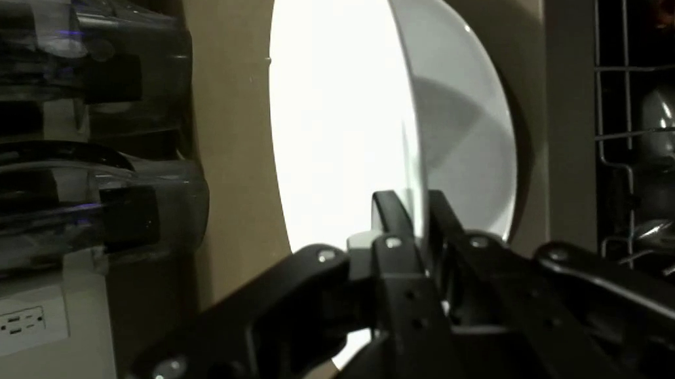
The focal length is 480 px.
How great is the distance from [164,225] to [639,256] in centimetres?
50.9

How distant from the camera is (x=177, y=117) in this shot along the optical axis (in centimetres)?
63.7

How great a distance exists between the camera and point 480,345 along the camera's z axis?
9.4 cm

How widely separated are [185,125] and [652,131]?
533 mm

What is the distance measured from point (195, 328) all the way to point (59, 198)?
49.8 cm

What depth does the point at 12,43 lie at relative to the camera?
49.4 cm

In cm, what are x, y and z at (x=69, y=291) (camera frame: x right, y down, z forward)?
(-38.0, 14.5, 67.5)

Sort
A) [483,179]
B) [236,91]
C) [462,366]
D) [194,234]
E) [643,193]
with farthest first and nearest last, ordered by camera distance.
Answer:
[194,234] > [236,91] > [643,193] > [483,179] > [462,366]

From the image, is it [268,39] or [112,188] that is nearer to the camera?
[268,39]

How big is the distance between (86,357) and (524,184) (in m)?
0.700

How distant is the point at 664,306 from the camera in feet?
0.339

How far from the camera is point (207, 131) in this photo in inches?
22.65

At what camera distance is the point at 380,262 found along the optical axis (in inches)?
4.71

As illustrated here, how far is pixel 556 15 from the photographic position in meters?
0.209

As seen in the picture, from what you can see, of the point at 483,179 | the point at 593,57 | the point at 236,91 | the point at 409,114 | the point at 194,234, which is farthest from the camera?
the point at 194,234

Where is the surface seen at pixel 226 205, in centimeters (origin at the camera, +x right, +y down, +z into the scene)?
(-13.0, 1.9, 55.9)

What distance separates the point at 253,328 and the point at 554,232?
169 millimetres

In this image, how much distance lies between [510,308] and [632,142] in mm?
441

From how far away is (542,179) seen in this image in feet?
0.708

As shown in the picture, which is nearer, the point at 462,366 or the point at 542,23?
the point at 462,366

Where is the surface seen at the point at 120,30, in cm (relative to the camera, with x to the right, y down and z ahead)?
(-25.1, -18.5, 54.7)

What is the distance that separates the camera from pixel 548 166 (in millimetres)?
214

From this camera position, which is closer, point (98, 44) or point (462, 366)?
point (462, 366)
